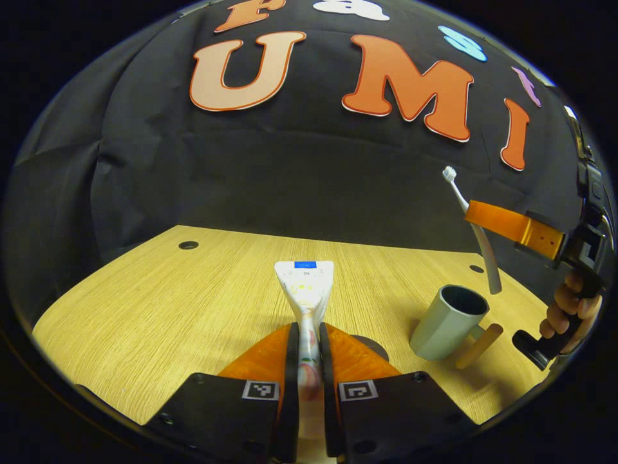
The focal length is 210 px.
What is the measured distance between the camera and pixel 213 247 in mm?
424

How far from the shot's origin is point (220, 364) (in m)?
0.159

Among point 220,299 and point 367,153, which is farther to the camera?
point 367,153

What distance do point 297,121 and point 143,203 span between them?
1.855 ft

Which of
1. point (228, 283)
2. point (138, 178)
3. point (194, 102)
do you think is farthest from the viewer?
point (138, 178)

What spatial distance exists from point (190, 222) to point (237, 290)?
397 mm

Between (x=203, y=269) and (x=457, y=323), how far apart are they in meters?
0.392

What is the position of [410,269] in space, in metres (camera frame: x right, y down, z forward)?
(0.233, 0.095, 0.425)

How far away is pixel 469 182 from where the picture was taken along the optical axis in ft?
1.697

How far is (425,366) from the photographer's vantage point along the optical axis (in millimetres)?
169

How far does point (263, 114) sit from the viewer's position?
44.1cm

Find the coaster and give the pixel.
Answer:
[375, 345]

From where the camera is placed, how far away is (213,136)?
467 mm

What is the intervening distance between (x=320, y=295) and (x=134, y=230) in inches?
27.45

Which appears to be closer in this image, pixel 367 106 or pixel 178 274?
pixel 178 274

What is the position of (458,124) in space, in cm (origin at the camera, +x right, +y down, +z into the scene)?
(43.2, -35.9, 40.1)

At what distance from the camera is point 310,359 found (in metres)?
0.090

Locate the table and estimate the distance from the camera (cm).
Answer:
[153, 309], 20.8 cm

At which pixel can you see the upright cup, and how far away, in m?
[448, 322], 0.163 m

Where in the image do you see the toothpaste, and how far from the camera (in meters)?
[306,290], 0.147 meters

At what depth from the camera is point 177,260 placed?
13.69 inches
